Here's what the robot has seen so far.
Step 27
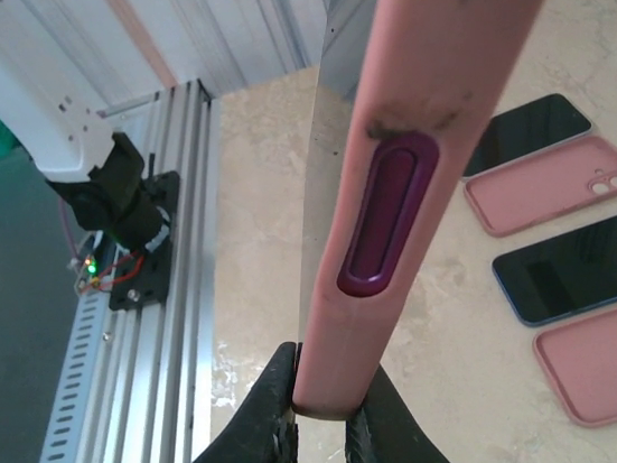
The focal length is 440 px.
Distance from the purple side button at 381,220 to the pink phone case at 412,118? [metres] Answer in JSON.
{"value_m": 0.013}
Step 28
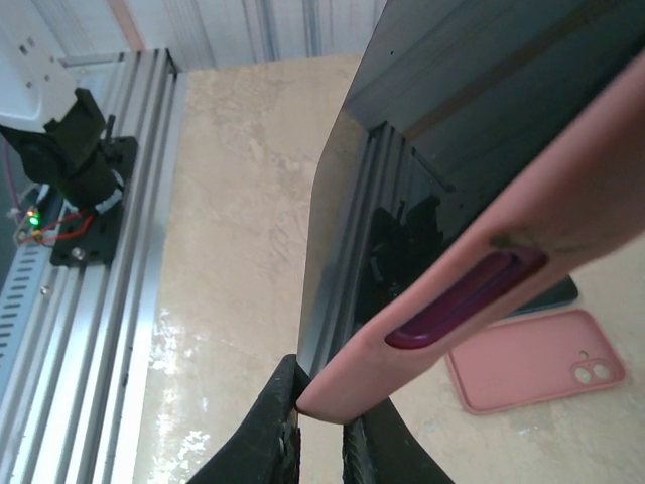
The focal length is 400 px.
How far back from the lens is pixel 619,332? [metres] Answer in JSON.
{"value_m": 0.378}
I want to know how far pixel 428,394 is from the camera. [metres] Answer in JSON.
{"value_m": 0.358}
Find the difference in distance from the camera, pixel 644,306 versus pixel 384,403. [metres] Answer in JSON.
{"value_m": 0.315}
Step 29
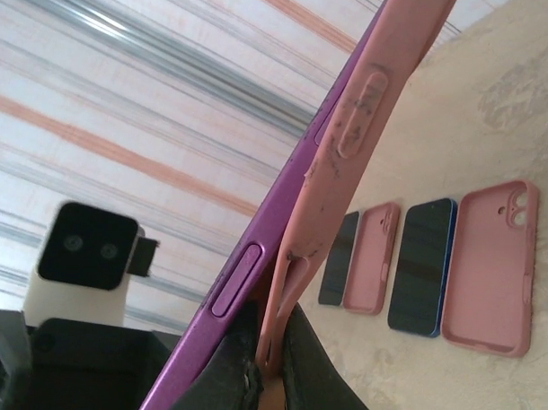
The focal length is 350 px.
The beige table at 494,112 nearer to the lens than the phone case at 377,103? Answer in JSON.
{"value": false}
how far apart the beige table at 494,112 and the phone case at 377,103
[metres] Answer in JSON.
{"value_m": 0.402}
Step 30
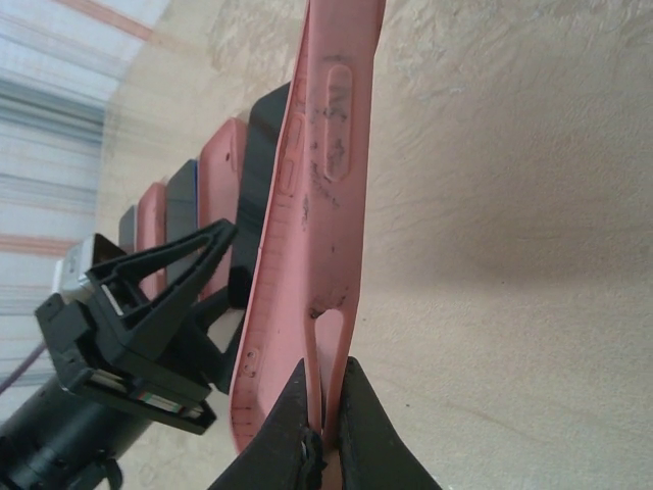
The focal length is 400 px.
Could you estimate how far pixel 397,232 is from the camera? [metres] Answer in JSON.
{"value_m": 0.195}
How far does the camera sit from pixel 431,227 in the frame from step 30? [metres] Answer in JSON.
{"value_m": 0.180}
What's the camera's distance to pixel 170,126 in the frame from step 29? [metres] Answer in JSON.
{"value_m": 0.791}
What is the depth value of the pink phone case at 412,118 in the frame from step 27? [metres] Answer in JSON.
{"value_m": 0.044}
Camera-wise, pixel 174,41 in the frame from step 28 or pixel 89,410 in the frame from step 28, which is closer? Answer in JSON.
{"value": "pixel 89,410 in the frame from step 28"}
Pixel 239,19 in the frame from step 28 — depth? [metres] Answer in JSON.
{"value_m": 0.644}
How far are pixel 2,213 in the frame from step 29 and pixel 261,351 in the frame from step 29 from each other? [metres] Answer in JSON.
{"value_m": 0.800}
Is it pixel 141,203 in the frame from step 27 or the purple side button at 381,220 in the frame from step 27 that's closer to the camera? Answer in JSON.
{"value": "purple side button at 381,220 in the frame from step 27"}
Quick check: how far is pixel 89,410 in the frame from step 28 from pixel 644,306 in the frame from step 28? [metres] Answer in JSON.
{"value_m": 0.546}
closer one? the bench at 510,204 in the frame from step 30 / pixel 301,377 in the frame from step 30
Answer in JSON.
{"value": "pixel 301,377 in the frame from step 30"}
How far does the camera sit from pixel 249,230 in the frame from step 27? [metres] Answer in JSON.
{"value_m": 0.519}
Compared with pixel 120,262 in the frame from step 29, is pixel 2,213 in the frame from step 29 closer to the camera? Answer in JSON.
{"value": false}
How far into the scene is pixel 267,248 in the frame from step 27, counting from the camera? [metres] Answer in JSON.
{"value_m": 0.497}
